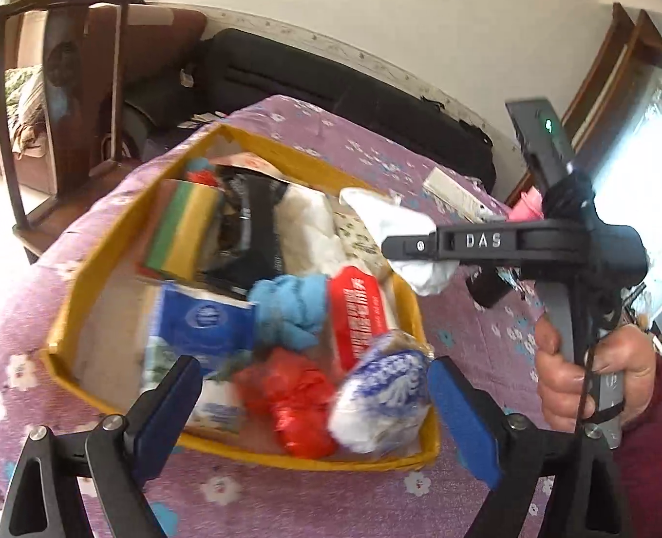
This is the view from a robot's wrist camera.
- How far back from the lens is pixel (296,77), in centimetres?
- I'd say 132.7 centimetres.
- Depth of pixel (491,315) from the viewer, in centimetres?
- Roughly 37.0 centimetres.
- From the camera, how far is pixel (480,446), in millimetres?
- 67 millimetres or so.
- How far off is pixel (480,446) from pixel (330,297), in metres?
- 0.153 metres or so.
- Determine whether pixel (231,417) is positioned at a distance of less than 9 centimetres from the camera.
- no
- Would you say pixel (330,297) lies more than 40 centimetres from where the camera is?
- no
